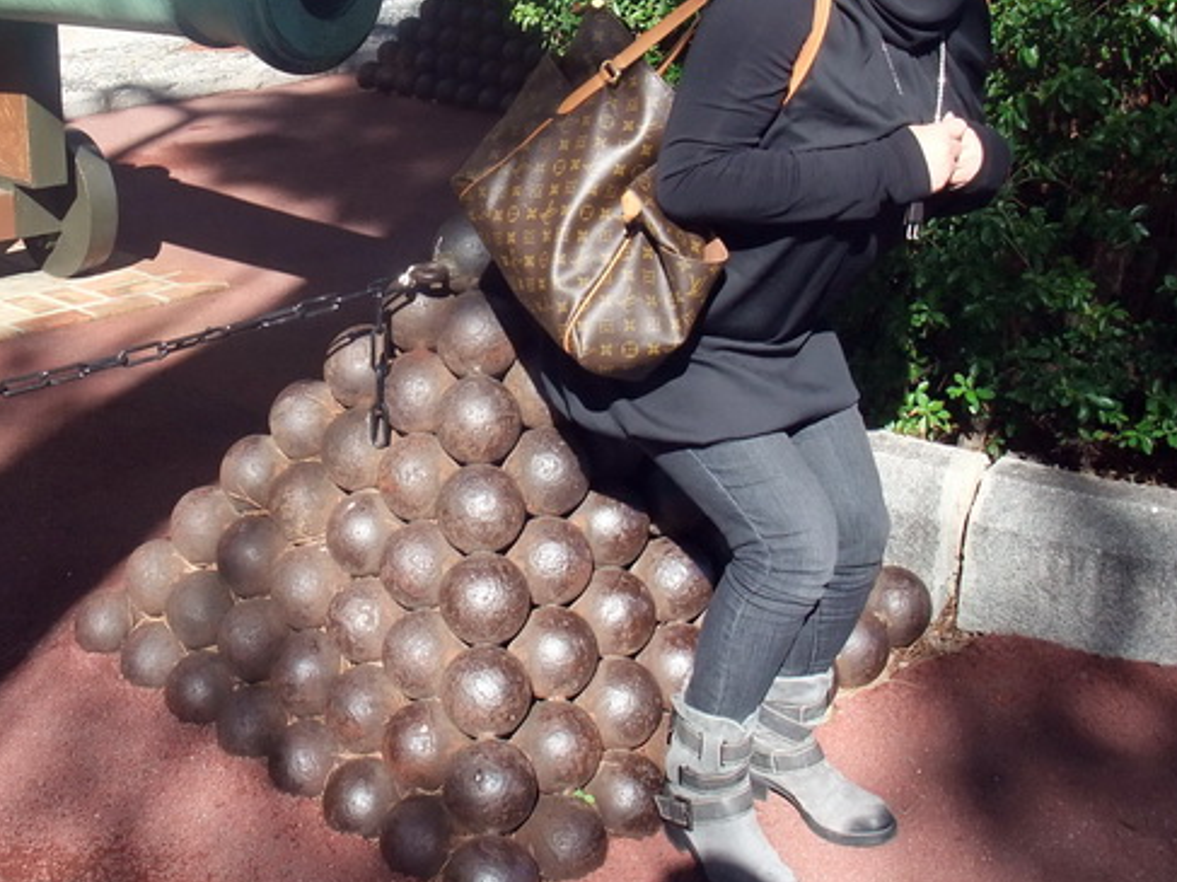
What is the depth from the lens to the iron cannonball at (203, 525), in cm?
385.2
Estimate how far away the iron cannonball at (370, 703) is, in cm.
340.6
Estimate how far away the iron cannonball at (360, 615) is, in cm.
343.8
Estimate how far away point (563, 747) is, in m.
3.332
